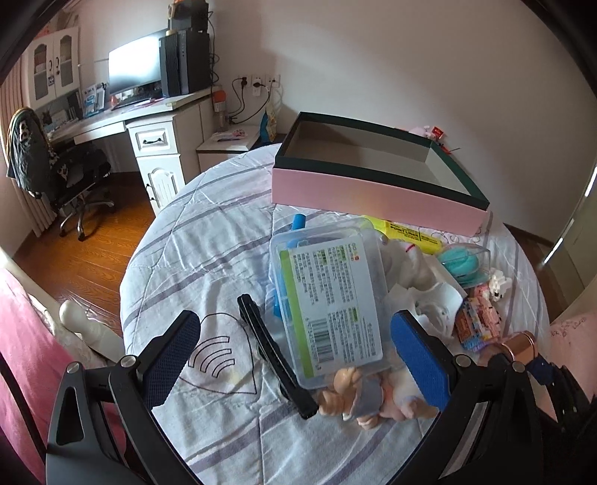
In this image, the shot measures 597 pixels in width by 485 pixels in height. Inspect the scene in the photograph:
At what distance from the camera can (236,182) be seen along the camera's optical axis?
280 millimetres

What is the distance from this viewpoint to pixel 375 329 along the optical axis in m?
0.109

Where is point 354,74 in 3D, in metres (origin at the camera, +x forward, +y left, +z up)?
(0.989, -0.338, 0.955)

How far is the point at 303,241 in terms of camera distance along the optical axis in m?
0.116

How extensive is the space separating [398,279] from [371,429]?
10.8 cm

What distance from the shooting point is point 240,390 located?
4.72 inches

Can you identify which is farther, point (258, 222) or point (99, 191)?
point (99, 191)

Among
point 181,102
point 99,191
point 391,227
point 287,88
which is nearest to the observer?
point 391,227

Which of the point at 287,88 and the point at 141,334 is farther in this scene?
the point at 287,88

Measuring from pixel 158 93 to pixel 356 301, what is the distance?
56.64 inches

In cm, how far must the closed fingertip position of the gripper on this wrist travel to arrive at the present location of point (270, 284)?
5.2

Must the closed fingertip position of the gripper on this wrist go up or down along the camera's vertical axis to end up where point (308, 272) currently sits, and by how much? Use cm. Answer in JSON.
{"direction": "up", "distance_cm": 2.2}

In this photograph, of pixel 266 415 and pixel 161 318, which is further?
pixel 161 318

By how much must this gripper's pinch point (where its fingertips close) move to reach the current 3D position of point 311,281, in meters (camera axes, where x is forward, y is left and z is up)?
(-0.018, -0.009, 0.017)

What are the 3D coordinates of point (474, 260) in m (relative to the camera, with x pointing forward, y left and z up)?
(0.167, -0.170, -0.014)

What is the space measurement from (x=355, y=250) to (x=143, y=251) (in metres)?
0.197

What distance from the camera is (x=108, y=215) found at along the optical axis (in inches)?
50.35

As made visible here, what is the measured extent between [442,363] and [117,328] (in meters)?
1.155

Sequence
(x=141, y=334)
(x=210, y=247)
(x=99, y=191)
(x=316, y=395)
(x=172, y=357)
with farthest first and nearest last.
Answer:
(x=99, y=191) > (x=210, y=247) > (x=141, y=334) > (x=316, y=395) > (x=172, y=357)

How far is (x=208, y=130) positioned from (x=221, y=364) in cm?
128.4

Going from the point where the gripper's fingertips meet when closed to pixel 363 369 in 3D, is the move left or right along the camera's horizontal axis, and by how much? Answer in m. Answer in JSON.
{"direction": "right", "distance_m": 0.037}

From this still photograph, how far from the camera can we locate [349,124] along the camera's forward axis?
1.245 ft

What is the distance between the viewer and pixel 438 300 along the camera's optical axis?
0.135 metres

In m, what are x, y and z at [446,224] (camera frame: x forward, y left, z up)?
(0.240, -0.190, 0.026)

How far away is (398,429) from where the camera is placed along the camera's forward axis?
10.1cm

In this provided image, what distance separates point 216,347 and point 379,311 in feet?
0.349

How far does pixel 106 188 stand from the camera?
138.4 cm
